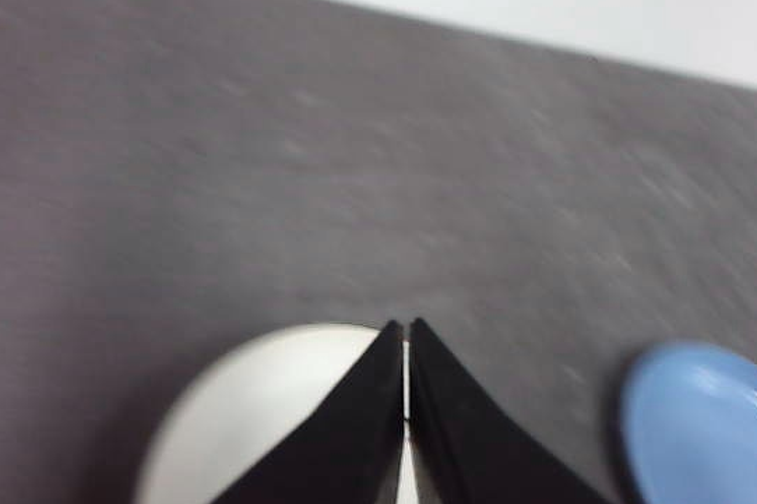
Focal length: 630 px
From the wrist cam's point of view, where is the blue plate near (721, 440) relative to the gripper's aim, horizontally and vertically? Use inches. Answer in JSON. Count right and up as positive. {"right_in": 8.9, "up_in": -10.3}
How far to go forward till I'm level with the blue plate near (721, 440)? Use inches. Answer in JSON. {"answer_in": 10.3}
